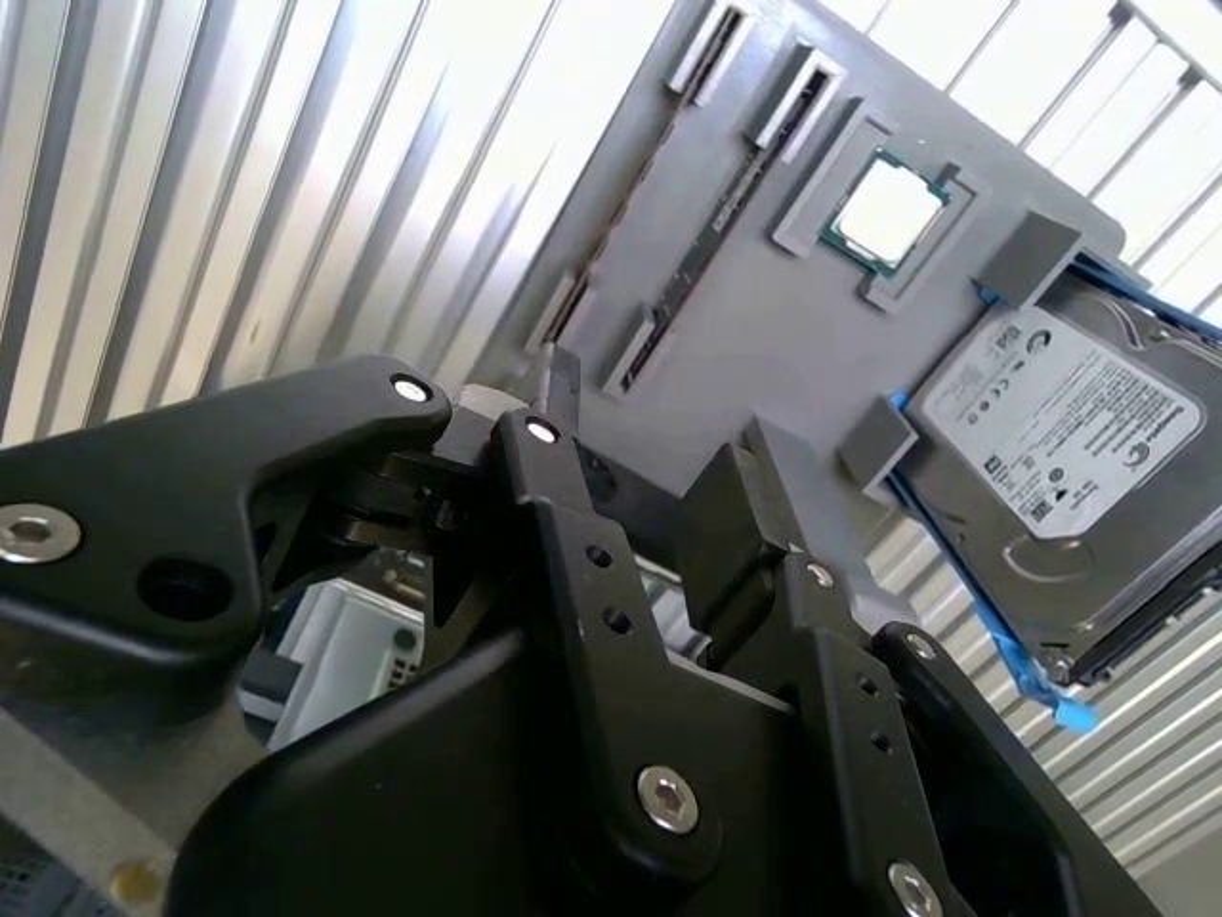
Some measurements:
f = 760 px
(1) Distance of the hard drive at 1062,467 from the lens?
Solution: ~248 millimetres
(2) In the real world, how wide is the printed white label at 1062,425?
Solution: ~58 millimetres
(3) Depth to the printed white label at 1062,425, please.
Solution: ~255 millimetres
